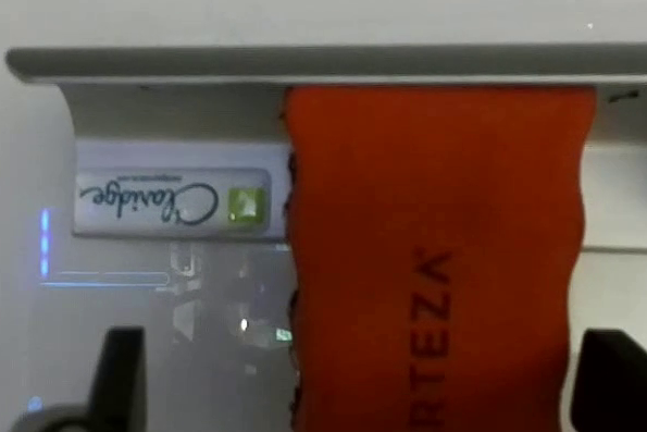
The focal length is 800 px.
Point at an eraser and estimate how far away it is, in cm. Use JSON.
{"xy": [435, 309], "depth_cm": 15.2}
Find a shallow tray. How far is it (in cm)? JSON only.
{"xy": [452, 60], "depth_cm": 14.7}
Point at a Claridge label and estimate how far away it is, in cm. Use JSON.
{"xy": [173, 201], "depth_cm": 20.4}
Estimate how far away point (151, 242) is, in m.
0.216
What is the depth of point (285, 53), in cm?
15.3
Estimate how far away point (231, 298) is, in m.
0.215
